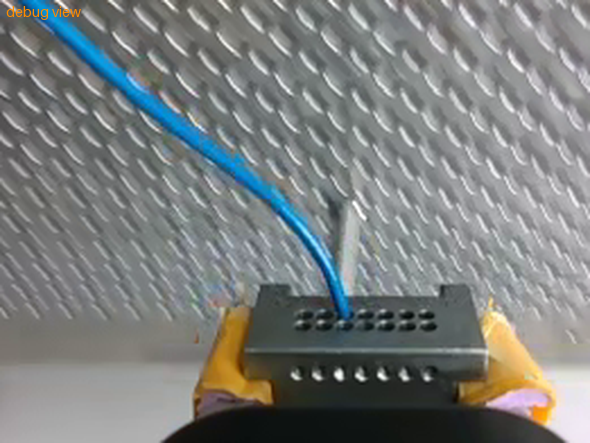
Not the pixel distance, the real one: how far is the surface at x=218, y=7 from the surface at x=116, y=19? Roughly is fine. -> Estimated: 0.04 m.
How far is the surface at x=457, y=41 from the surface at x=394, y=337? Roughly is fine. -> I get 0.16 m.
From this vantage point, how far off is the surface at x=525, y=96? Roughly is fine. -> I'd estimate 0.27 m.
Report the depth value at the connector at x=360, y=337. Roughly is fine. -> Close to 0.13 m.
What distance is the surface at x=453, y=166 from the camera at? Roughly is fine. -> It's about 0.30 m away.
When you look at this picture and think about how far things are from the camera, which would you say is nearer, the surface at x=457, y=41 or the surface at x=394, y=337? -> Closer: the surface at x=394, y=337
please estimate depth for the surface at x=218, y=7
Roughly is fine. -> 0.26 m.
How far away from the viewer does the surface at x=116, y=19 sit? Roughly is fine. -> That's 0.27 m.
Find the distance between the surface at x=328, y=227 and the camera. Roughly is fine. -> Depth: 0.34 m.
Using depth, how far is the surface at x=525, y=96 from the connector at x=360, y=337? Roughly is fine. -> Somewhere around 0.18 m.
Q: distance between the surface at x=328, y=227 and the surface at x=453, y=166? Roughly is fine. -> Around 0.07 m.
